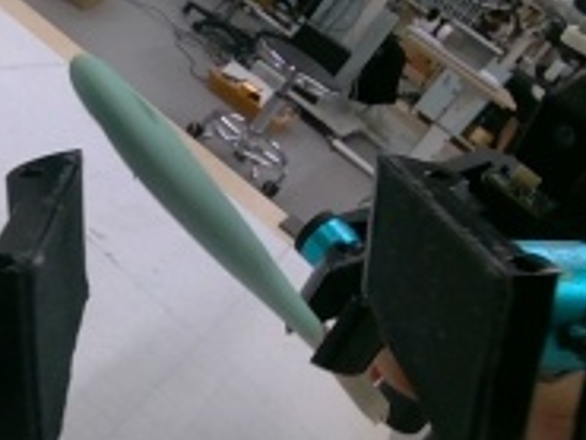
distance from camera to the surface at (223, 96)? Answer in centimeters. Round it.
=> 295 cm.
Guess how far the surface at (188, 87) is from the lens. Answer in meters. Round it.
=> 2.92 m.
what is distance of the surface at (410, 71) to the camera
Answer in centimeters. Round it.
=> 411 cm.
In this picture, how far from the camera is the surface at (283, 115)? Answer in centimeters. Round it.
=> 312 cm.
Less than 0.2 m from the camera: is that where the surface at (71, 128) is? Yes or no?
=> No.
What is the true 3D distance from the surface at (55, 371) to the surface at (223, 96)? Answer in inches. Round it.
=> 115 in.
